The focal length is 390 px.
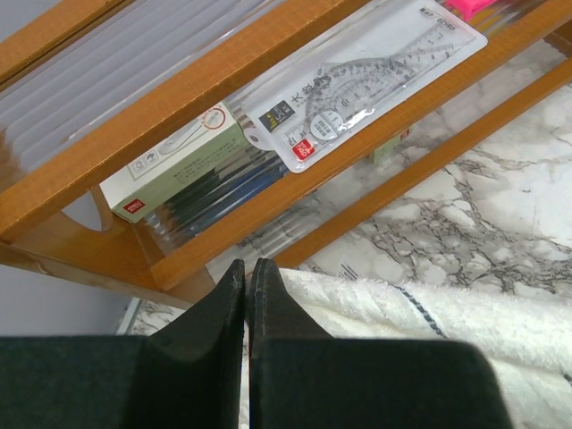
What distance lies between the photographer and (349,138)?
0.926ft

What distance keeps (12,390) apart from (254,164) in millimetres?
272

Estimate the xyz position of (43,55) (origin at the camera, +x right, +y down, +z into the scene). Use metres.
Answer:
(-0.120, -0.078, 0.186)

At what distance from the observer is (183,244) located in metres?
0.276

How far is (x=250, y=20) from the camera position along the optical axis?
165 mm

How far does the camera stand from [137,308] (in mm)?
448

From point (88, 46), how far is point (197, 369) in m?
0.194

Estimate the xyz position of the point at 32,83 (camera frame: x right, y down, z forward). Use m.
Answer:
(-0.124, -0.064, 0.184)

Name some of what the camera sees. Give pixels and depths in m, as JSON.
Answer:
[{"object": "white-and-green box", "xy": [175, 161], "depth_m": 0.273}]

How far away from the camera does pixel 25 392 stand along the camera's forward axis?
1.17 inches

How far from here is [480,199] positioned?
16.04 inches

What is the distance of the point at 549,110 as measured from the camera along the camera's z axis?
425mm

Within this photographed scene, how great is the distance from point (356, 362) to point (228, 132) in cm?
26.0

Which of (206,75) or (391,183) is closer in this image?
(206,75)

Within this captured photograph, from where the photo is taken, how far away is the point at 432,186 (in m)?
0.422

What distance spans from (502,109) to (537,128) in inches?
1.77

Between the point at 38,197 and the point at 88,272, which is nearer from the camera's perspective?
the point at 38,197

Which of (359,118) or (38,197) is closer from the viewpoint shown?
(38,197)
